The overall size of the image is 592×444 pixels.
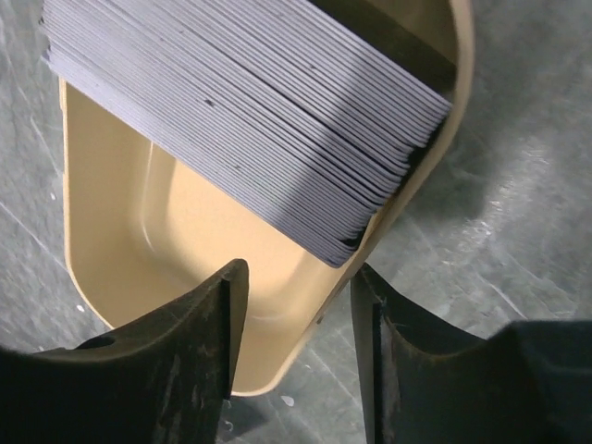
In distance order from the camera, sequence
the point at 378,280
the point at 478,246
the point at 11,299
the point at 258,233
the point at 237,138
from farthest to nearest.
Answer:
the point at 11,299, the point at 258,233, the point at 478,246, the point at 378,280, the point at 237,138

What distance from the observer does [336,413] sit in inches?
9.35

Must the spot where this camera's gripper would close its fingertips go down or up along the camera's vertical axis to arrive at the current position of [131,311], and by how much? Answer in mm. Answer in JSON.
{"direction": "down", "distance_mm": 21}

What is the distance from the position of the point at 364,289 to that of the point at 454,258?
0.186ft

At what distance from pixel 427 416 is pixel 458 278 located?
0.352 ft

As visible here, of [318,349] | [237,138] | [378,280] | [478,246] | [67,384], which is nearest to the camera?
[67,384]

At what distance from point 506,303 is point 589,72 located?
86 millimetres

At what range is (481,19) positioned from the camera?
4.15 inches

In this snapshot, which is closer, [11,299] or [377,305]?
[377,305]

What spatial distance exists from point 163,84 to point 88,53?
18 mm

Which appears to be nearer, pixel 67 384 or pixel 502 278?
pixel 67 384

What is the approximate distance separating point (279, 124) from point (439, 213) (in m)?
0.078

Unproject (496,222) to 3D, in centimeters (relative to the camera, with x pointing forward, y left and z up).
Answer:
(13.5, -6.9, 0.0)

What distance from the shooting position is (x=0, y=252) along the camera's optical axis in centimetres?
29.0

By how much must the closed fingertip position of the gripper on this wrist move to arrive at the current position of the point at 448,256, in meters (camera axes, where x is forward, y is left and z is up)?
(0.000, -0.057, 0.005)

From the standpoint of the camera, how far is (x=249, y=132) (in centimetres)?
9.2

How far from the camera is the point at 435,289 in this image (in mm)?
161

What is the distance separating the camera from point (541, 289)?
0.465 feet

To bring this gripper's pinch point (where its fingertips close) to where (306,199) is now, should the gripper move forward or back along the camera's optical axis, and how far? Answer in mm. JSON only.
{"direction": "back", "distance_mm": 53}

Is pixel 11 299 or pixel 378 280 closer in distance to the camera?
pixel 378 280

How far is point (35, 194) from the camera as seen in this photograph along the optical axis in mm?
233

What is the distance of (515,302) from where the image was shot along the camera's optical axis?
5.86 inches

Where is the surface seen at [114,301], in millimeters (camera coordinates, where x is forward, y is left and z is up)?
(173, 77, -33)

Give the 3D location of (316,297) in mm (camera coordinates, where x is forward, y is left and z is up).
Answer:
(169, -9, -32)

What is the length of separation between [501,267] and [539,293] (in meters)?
0.017

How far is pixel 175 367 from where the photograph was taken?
0.072 meters

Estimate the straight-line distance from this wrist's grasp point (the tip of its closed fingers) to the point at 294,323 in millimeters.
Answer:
42
